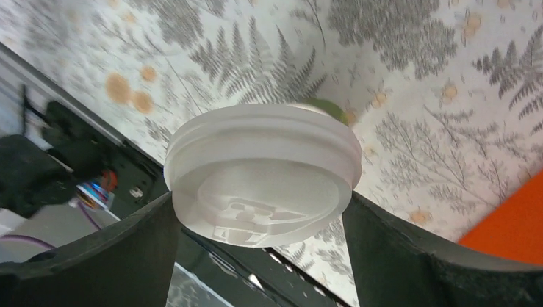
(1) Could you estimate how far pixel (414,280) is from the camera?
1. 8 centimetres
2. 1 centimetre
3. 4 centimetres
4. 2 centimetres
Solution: 1
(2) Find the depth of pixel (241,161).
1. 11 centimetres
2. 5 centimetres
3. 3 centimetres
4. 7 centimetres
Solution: 1
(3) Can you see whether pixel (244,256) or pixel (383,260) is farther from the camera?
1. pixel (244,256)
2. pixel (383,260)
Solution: 1
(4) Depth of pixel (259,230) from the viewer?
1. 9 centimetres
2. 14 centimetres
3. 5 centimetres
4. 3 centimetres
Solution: 2
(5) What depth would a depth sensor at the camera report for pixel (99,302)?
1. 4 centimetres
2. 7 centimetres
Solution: 2
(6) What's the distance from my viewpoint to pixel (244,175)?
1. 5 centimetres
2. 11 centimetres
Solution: 2
